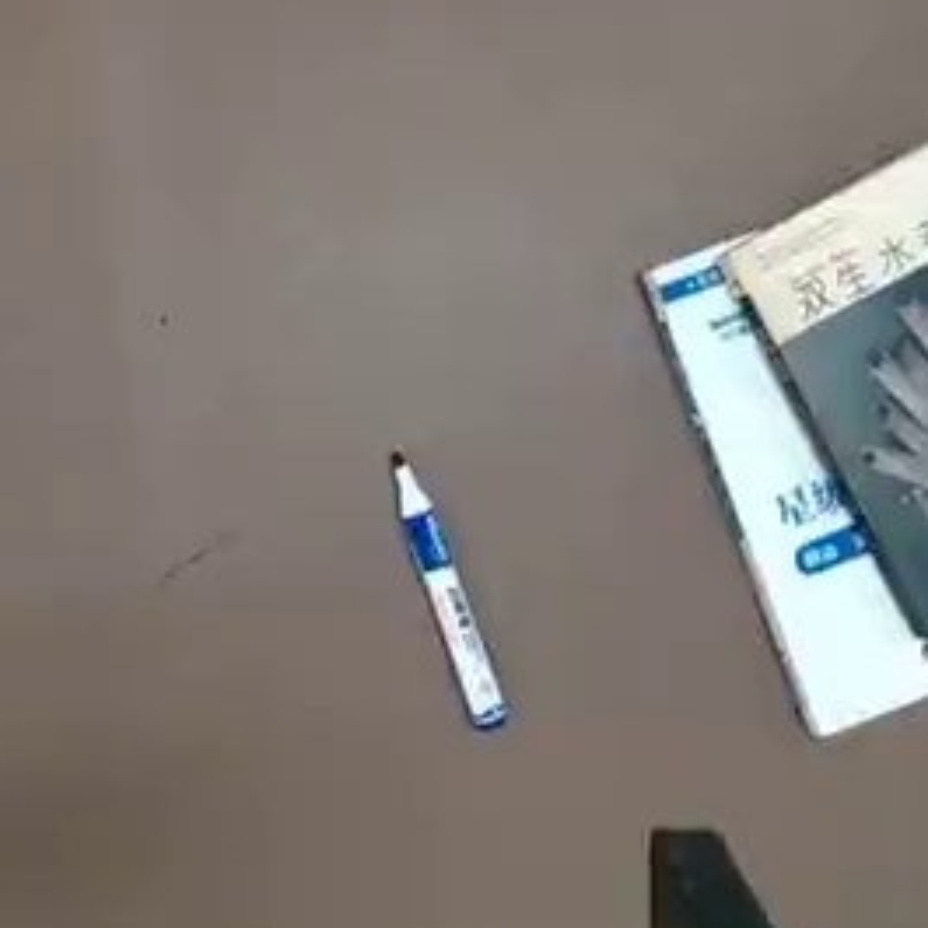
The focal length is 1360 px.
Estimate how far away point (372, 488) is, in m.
0.649
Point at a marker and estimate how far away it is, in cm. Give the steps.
Pixel: (428, 551)
Opposite edges: (395, 452), (493, 726)
Size in the image = √((493 − 395)² + (726 − 452)²) = 291 px
Actual size ≈ 13.8 cm
Distance = focal length × actual size / size in the image = 1360 × 13.8 / 291 = 64.5 cm
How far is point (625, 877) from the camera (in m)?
0.648
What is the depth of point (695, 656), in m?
0.655
